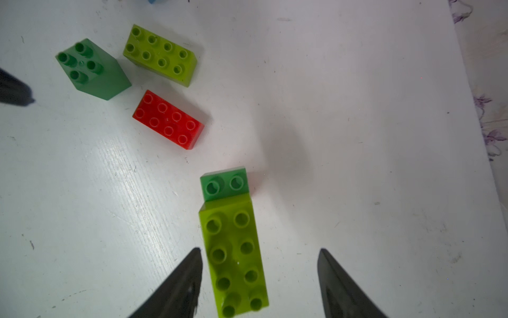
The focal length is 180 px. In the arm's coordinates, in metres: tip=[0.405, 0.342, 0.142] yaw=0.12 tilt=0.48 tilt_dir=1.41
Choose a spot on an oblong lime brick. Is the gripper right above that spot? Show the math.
Oblong lime brick: at (233, 255)
Spot straight below the gripper: (254, 249)
Offset right in the picture ≈ -0.013 m
Offset up in the picture ≈ -0.004 m
Picture right, in the arm's axes = (cos(yaw), sin(yaw)) = (cos(0.12), sin(0.12)) = (0.993, 0.120)
Picture up, in the arm's axes = (-sin(yaw), cos(yaw)) = (-0.120, 0.993)
Move = offset right × picture right + offset up × picture up = -0.013 × (0.993, 0.120) + (-0.004) × (-0.120, 0.993) = (-0.012, -0.006) m
Goal = tip + move = (0.405, 0.342) + (-0.012, -0.006) = (0.393, 0.336) m
Length of the move = √((-0.012)² + (-0.006)²) = 0.013 m
Lined up (within 0.02 m)? 0.013 < 0.02, so yes
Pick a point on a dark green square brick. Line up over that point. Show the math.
Dark green square brick: at (91, 69)
Spot straight below the gripper: (254, 249)
Offset right in the picture ≈ -0.141 m
Offset up in the picture ≈ 0.123 m
Picture right, in the arm's axes = (cos(yaw), sin(yaw)) = (cos(0.12), sin(0.12)) = (0.993, 0.120)
Picture up, in the arm's axes = (-sin(yaw), cos(yaw)) = (-0.120, 0.993)
Move = offset right × picture right + offset up × picture up = -0.141 × (0.993, 0.120) + 0.123 × (-0.120, 0.993) = (-0.155, 0.105) m
Goal = tip + move = (0.405, 0.342) + (-0.155, 0.105) = (0.250, 0.447) m
Length of the move = √((-0.155)² + 0.105²) = 0.187 m
Already lined up (within 0.02 m)? 0.187 ≥ 0.02, so no
